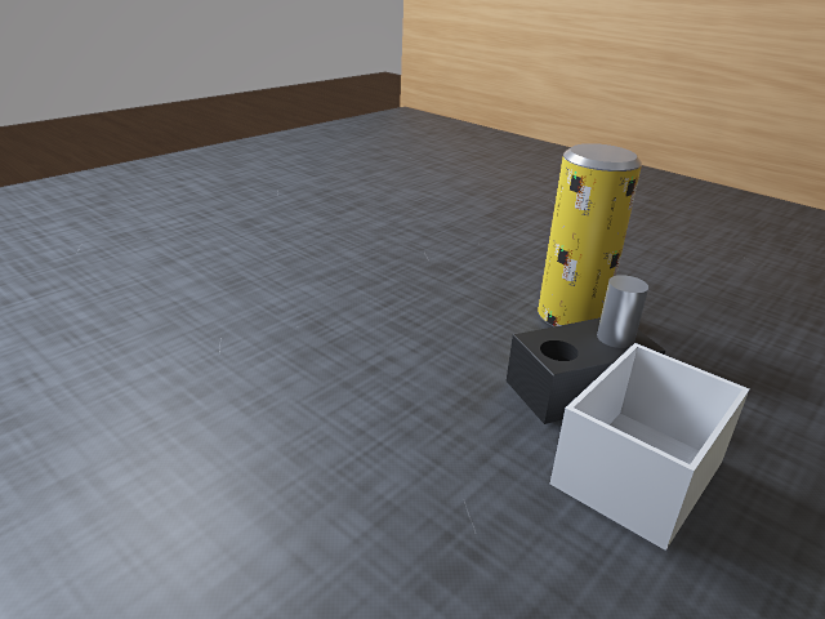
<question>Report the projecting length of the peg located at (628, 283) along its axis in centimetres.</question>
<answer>~4.0 cm</answer>
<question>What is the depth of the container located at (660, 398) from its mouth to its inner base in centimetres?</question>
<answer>~5.0 cm</answer>
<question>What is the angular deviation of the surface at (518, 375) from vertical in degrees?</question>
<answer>~0°</answer>
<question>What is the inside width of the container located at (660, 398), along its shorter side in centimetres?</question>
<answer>~6.0 cm</answer>
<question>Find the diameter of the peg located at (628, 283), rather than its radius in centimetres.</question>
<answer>~2.4 cm</answer>
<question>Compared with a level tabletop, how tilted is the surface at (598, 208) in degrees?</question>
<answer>~90°</answer>
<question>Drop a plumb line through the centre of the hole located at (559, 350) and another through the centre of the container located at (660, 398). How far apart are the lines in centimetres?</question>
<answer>~7.6 cm</answer>
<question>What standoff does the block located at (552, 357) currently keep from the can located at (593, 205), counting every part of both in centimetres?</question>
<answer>~3.0 cm</answer>
